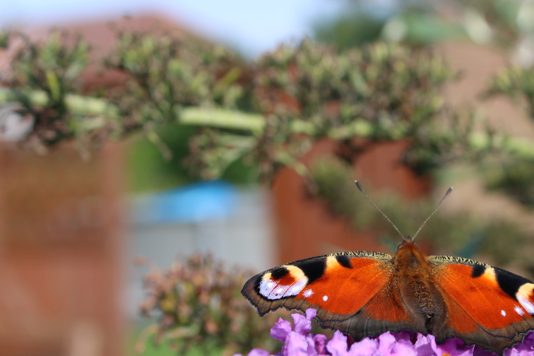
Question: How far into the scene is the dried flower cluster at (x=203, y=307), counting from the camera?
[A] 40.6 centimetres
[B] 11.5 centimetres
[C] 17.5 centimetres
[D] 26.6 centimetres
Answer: C

